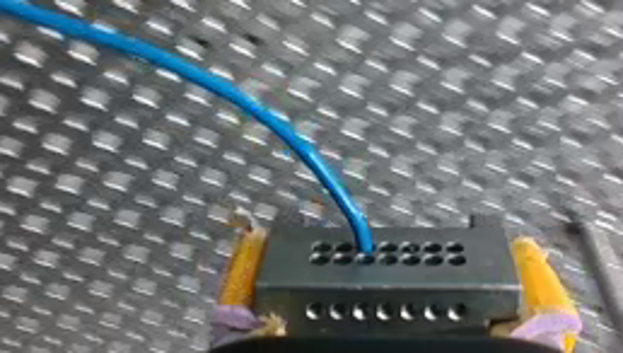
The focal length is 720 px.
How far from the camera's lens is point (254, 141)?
29.1 centimetres

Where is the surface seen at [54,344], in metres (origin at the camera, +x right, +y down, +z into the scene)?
(-0.123, 0.080, 0.367)

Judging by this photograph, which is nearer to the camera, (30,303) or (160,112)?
(160,112)

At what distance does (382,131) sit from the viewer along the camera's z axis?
0.286 metres

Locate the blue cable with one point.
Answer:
(109, 44)

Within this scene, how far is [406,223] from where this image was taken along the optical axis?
315 millimetres

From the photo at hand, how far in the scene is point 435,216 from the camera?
309 millimetres

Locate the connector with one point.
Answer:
[385, 291]

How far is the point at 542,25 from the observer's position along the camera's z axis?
0.258 meters

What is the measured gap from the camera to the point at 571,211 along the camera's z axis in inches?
11.92

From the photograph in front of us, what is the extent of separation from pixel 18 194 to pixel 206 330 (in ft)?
0.349

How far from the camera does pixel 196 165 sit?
300 mm

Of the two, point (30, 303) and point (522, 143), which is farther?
point (30, 303)

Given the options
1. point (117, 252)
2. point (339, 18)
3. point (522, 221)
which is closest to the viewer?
point (339, 18)

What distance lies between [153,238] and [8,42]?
3.96 inches

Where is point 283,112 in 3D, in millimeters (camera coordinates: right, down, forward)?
(-11, -25, 284)

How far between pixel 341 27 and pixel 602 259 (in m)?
0.154

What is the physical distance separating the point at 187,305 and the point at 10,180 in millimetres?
96

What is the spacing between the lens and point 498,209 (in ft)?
0.998
